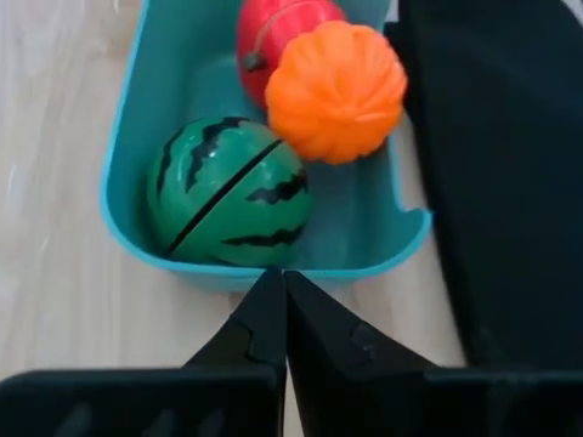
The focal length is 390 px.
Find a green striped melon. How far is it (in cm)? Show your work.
Pixel: (230, 204)
Endpoints: (147, 187), (308, 194)
Apparent size = √((308 − 147)² + (194 − 187)²) = 161 px
Actual size ≈ 5.7 cm
Distance from the camera = focal length × actual size ÷ apparent size = 390 × 5.7 ÷ 161 = 13.8 cm
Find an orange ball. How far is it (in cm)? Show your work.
Pixel: (338, 80)
Endpoints: (290, 142), (386, 38)
Apparent size = √((386 − 290)² + (142 − 38)²) = 142 px
Actual size ≈ 5.1 cm
Distance from the camera = focal length × actual size ÷ apparent size = 390 × 5.1 ÷ 142 = 14.0 cm
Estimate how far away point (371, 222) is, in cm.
16.4
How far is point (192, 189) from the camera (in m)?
0.129
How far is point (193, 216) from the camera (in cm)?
12.9
